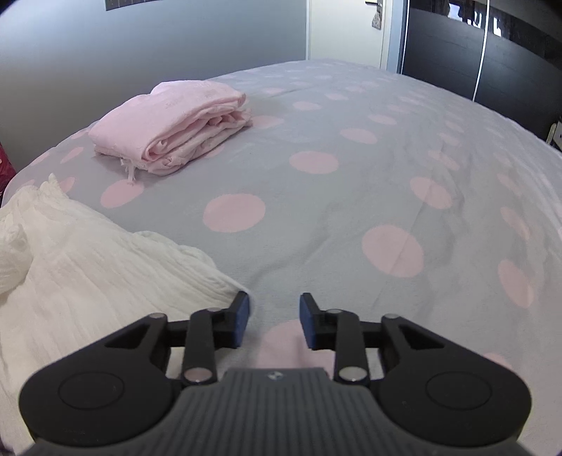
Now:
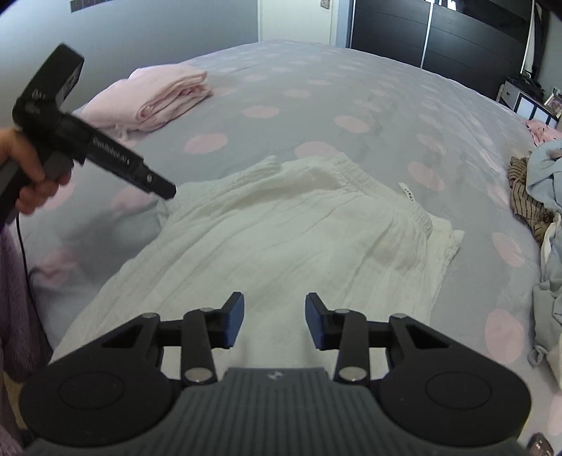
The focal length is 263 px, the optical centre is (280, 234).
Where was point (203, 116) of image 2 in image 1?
[235, 159]
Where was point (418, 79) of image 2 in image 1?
[481, 119]
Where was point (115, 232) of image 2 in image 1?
hidden
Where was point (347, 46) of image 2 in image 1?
[398, 71]
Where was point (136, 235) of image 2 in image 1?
hidden
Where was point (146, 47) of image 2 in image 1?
[185, 55]
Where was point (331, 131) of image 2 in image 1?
[408, 206]
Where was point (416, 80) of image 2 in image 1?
[479, 120]
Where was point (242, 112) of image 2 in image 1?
[288, 160]
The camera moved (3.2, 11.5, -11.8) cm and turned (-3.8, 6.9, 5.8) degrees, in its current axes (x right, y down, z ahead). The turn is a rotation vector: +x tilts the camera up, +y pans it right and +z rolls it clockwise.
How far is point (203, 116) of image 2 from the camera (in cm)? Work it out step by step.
Same point in image 1: (235, 159)
Lens distortion: too large to triangulate
Estimated depth ≈ 49.3 cm
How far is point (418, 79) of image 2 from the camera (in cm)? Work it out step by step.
Same point in image 1: (481, 119)
Lens distortion: too large to triangulate
Estimated depth ≈ 84.0 cm
